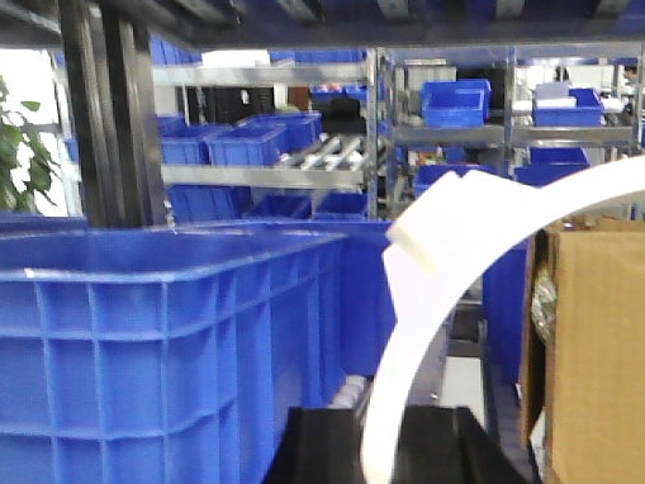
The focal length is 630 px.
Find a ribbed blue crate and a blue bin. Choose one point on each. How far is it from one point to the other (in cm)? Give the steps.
Ribbed blue crate: at (165, 347), depth ≈ 31.2 cm
Blue bin: at (249, 145), depth ≈ 277.7 cm
Offset across the image ≈ 75.3 cm
Depth offset = 277.7 - 31.2 = 246.5 cm
Distance = √(offset across the image² + depth offset²) = √(75.3² + 246.5²) = 257.7 cm
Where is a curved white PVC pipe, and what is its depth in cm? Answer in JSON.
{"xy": [466, 221], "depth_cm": 11.4}
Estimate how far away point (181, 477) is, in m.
0.337
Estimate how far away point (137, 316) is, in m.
0.308
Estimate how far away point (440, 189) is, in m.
0.138
